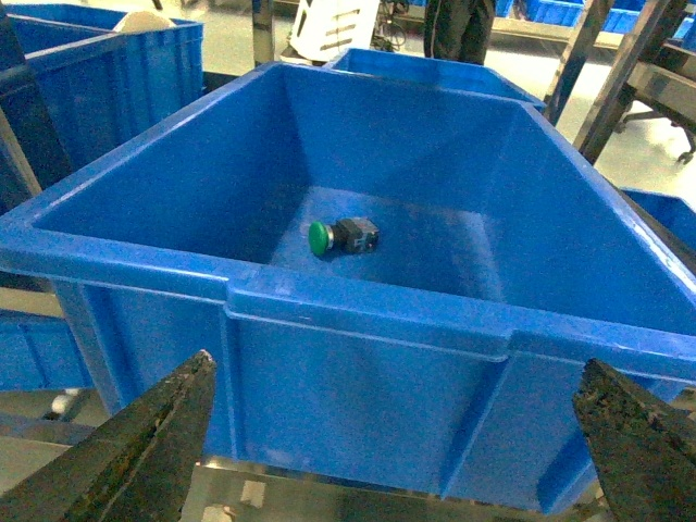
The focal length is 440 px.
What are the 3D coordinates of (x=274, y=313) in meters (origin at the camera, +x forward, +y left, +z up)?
(0.176, 0.032, -0.018)

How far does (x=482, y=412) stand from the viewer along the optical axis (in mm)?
207

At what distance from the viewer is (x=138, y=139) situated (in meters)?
0.28

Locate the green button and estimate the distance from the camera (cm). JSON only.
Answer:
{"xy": [339, 235], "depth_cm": 51.0}

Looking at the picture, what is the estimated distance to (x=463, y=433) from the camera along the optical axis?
0.22 m

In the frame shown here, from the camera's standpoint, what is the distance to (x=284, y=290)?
0.577 feet

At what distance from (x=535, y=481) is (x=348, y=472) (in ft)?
0.36

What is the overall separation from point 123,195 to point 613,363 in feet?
0.89

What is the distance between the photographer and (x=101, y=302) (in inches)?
8.16

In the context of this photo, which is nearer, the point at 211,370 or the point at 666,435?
the point at 666,435

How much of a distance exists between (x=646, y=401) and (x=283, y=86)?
59.2cm

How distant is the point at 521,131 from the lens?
0.53 m

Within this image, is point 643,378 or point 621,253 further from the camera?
point 621,253

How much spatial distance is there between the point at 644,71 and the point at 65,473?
43.33 inches

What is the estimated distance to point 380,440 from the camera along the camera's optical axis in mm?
244

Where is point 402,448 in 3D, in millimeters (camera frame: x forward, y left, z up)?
(245, -27, -101)

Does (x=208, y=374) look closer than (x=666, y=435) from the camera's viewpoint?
No

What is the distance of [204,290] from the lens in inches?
7.11
